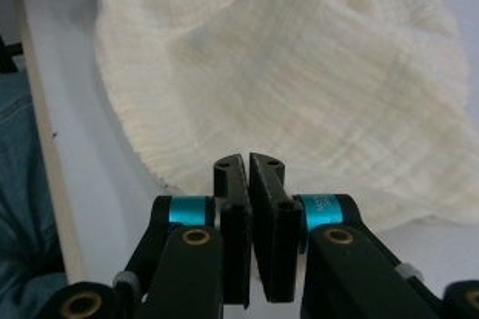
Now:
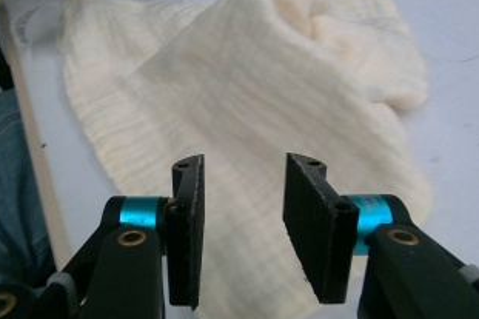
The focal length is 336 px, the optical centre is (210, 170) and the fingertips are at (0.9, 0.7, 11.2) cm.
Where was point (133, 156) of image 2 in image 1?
[161, 140]
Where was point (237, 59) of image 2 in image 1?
[280, 35]
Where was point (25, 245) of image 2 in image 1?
[33, 231]
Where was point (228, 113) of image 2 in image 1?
[265, 95]
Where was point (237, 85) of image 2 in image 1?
[278, 64]
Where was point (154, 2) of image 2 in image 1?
out of view
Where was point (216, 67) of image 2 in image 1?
[253, 47]
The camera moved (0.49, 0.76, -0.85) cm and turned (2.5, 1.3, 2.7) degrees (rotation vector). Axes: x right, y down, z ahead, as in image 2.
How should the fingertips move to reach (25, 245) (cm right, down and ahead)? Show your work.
In image 1: (33, 231)
Lens distortion: small
Without the rotation = (33, 231) rotated by (-2.5, -1.3, -2.7) degrees = (25, 256)
Shift in y = 256 − 245 = 11 px
Pixels from centre = 256 − 170 = 86 px
Depth = (focal length × move down − pixels from centre × move ahead) ÷ shift = (336 × 0.76 − 86 × (-0.85)) ÷ 11 = (255.36 − (-73.1)) ÷ 11 = 328.46 ÷ 11 = 29.9 cm
Right of the camera ≈ -16.7 cm
Down from the camera ≈ 6.7 cm
Offset = (right, down, depth) − fingertips = (-16.7, 6.7, 29.9) − (0.9, 0.7, 11.2) = (-17.6, 6.0, 18.7) cm
Between the fingers? no
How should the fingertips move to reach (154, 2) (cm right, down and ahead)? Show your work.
In image 1: out of view, so can't triangulate
Depth by eye ≈ 28.1 cm
Right of the camera ≈ -4.7 cm
Down from the camera ≈ -14.2 cm
Offset = (right, down, depth) − fingertips = (-4.7, -14.2, 28.1) − (0.9, 0.7, 11.2) = (-5.6, -14.9, 16.9) cm
Between the fingers? no
